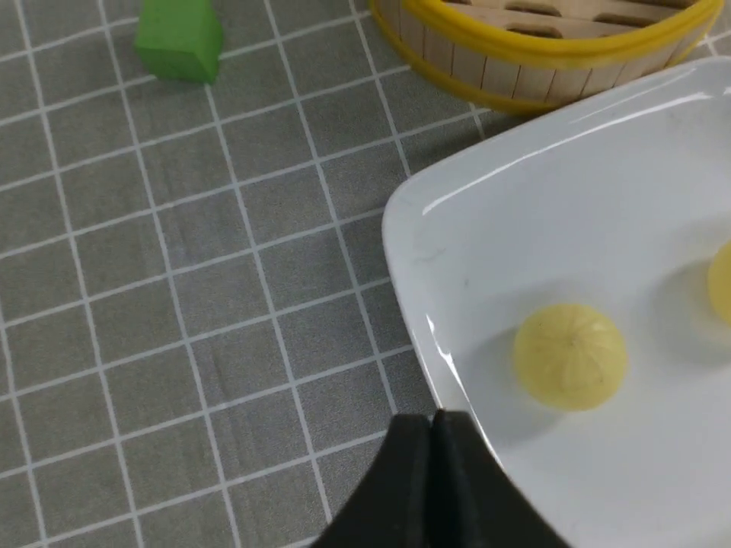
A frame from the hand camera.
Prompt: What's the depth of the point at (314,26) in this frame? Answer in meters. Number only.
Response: 0.427

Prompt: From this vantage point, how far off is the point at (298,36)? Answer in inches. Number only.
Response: 16.8

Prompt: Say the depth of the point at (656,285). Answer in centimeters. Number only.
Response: 37.0

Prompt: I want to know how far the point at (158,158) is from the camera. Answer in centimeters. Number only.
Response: 41.5

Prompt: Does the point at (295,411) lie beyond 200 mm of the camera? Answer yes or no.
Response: yes

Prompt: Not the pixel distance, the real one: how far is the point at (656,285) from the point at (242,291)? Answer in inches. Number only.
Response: 9.0

